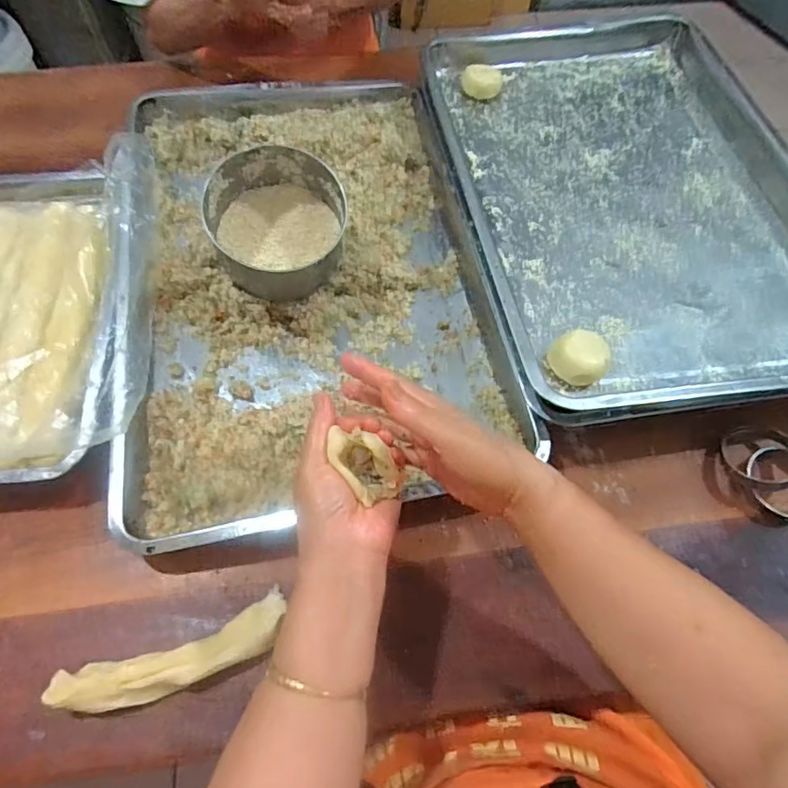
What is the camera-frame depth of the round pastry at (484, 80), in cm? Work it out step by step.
Edge pixels: (459, 81), (504, 81)
True span across the line of sight ≈ 6.1 cm
Span in the image = 504 − 459 = 45 px
Focal length ≈ 530 px
Distance from the camera = focal length × true span / span in the image = 530 × 6.1 / 45 = 71.8 cm
